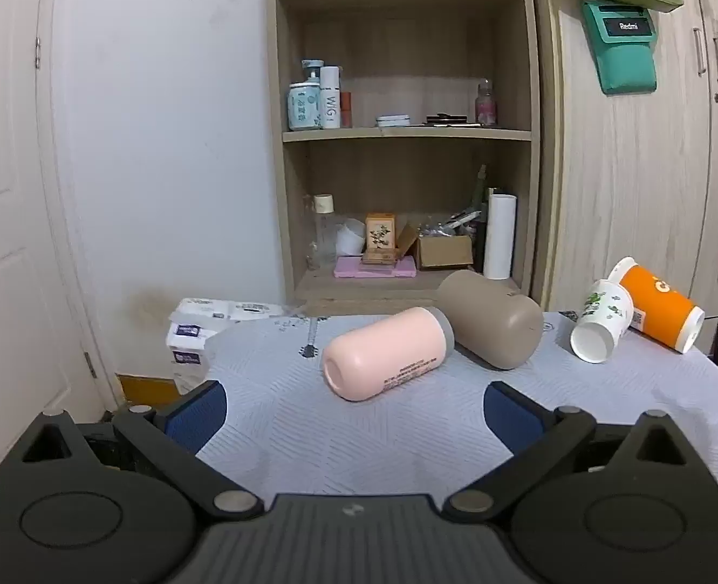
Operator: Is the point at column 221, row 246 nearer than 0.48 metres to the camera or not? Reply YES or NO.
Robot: NO.
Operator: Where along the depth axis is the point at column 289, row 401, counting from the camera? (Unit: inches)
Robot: The distance from the camera to the point at column 289, row 401 is 13.5 inches.
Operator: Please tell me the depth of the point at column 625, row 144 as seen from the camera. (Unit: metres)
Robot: In camera coordinates, the point at column 625, row 144 has a depth of 0.573 metres.
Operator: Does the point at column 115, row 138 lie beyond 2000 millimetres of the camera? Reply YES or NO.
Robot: NO.
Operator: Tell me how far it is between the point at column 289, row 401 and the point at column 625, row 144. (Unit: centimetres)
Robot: Taking depth into account, the point at column 289, row 401 and the point at column 625, row 144 are 69.2 centimetres apart.
